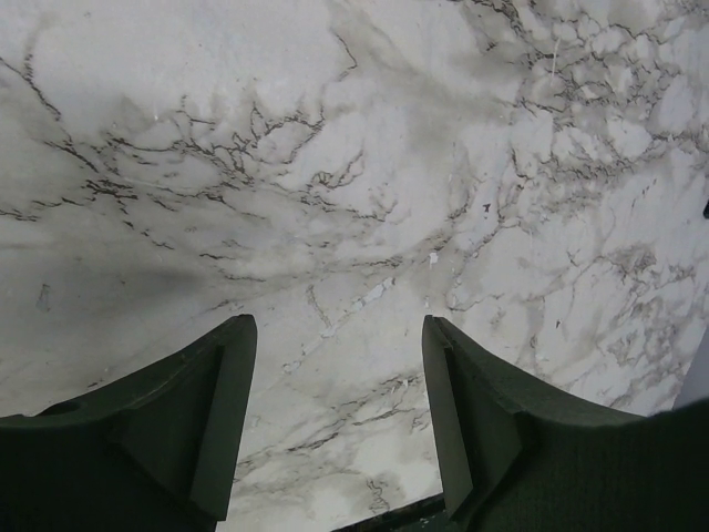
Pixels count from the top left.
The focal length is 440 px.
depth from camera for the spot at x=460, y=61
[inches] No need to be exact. 8
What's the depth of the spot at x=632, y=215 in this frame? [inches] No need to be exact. 15
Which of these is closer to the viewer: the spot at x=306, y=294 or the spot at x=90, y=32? spot at x=90, y=32
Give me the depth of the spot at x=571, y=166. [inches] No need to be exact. 11
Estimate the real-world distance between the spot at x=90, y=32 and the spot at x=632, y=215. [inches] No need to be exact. 16
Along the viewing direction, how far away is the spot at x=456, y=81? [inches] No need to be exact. 8
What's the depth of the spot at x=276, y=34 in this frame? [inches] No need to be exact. 6
